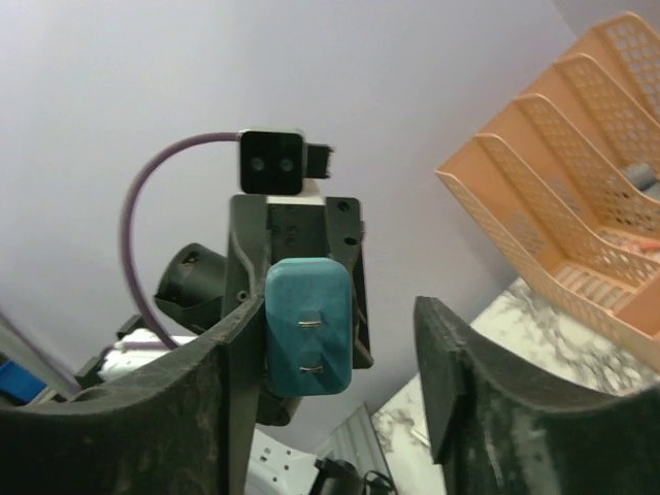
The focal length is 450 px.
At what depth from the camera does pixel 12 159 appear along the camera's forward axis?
71.1 cm

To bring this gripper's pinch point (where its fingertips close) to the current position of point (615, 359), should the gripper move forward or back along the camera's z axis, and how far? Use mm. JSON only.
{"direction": "forward", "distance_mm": 372}

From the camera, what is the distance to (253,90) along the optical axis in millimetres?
727

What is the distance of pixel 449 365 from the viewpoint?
96 mm

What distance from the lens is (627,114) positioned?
0.60 meters

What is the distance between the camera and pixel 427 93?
0.75 metres

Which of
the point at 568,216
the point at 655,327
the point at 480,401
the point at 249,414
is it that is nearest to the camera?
the point at 480,401

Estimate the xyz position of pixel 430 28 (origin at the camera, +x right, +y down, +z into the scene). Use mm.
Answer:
(169, -366, 734)

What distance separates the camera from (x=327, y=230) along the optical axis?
0.817ft

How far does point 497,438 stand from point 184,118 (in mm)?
744

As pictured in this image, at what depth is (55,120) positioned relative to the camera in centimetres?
70.7

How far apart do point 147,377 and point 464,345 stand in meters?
0.06

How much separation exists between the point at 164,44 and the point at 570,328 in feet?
2.42

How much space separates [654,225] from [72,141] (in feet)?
2.84

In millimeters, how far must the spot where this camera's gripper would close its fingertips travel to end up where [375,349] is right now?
714

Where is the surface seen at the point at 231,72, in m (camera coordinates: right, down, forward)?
(-0.154, -0.276, 0.718)

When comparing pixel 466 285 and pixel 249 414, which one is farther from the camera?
pixel 466 285

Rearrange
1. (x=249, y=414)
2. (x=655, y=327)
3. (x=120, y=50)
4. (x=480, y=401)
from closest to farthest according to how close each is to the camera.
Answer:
(x=480, y=401) < (x=249, y=414) < (x=655, y=327) < (x=120, y=50)

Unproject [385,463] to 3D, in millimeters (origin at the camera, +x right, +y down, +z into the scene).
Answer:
(88, 342, 698)

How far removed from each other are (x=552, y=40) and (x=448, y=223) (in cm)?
36.8

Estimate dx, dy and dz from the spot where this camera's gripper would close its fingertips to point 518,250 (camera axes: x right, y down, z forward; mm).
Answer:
(258, -16, 454)

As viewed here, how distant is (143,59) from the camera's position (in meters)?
0.70

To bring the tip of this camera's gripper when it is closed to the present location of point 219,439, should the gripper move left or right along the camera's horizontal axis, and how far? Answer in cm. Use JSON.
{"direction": "left", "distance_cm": 2.8}

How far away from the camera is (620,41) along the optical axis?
611 mm

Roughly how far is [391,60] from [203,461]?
752mm

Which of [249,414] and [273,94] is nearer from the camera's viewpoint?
[249,414]

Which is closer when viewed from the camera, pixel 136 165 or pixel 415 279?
pixel 136 165
